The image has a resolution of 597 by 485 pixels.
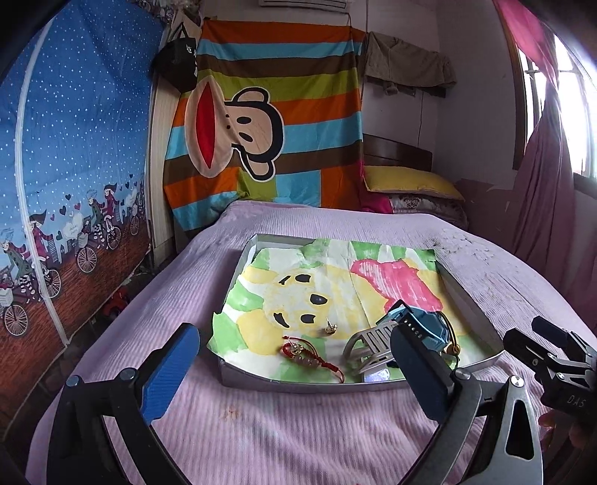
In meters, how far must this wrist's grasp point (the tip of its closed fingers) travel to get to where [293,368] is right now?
0.094

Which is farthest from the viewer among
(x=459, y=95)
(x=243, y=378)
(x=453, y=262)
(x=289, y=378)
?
(x=459, y=95)

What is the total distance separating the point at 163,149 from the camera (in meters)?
1.060

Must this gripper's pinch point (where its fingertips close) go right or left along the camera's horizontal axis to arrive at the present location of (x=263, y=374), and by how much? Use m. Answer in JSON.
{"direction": "left", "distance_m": 0.028}

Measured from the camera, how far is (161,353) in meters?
0.077

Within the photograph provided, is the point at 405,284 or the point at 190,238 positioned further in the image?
the point at 190,238

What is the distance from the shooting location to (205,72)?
1013 millimetres

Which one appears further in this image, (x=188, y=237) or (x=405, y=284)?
(x=188, y=237)

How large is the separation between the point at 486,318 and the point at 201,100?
1.607 m

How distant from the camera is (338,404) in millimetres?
170

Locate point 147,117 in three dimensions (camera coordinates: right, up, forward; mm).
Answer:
(-707, 683, 774)

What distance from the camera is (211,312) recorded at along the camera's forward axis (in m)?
0.230

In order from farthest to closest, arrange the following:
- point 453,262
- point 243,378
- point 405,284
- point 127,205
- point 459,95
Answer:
point 459,95 > point 127,205 > point 453,262 > point 405,284 > point 243,378

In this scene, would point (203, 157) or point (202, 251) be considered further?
point (203, 157)

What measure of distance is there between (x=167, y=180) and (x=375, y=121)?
1.515 meters

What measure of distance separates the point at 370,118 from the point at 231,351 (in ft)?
5.950

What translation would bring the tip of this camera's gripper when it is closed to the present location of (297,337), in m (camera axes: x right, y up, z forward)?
(0.003, -0.046, 0.101)

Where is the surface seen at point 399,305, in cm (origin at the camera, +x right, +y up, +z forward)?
(10.7, -4.6, 21.5)

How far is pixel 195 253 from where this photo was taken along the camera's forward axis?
0.430m

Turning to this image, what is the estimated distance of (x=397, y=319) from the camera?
0.679 feet

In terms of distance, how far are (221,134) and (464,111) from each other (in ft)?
5.646

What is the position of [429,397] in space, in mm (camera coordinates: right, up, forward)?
(50, -51, 63)

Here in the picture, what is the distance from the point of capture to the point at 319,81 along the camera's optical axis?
1265 mm

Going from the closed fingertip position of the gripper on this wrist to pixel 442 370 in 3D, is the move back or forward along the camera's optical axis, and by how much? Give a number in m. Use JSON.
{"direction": "back", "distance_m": 0.066}

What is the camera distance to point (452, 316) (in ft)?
0.939

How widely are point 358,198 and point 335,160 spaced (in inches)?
12.25

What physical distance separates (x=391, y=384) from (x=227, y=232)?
1.471 ft
